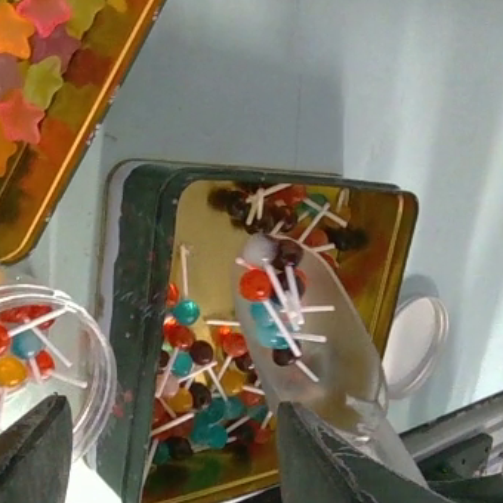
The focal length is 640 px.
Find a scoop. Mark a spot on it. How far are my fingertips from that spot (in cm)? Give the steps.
Where the fingertips would meet: pixel (170, 411), depth ≈ 14.9 cm
Scoop: pixel (343, 397), depth ≈ 29.3 cm
Forward = object depth - fingertip depth = 29.3 - 14.9 = 14.4 cm
Right of the fingertips ≈ 7.8 cm
Down from the fingertips ≈ 1.1 cm
Straight-line distance = √(forward² + right² + down²) = √(14.4² + 7.8² + 1.1²) = 16.4 cm
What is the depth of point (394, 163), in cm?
41.6
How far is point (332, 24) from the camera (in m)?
0.35
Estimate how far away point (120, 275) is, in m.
0.30
